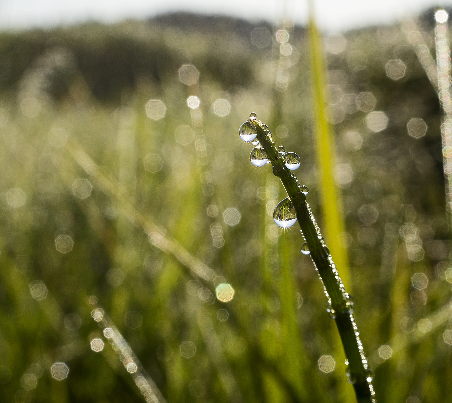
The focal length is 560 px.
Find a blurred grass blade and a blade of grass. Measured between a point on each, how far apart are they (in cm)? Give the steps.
Blurred grass blade: at (327, 156), depth: about 9.1 cm
Blade of grass: at (322, 268), depth: about 4.5 cm
Difference in the image plane: about 1.5 cm
Depth difference = 9.1 - 4.5 = 4.6 cm
Straight-line distance = sqrt(difference in the image plane^2 + depth difference^2) = sqrt(1.5^2 + 4.6^2) = 4.8 cm
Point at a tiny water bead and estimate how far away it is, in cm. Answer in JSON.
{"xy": [285, 214], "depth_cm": 5.1}
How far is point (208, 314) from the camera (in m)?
0.12
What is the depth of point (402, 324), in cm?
12.9
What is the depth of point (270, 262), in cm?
9.9
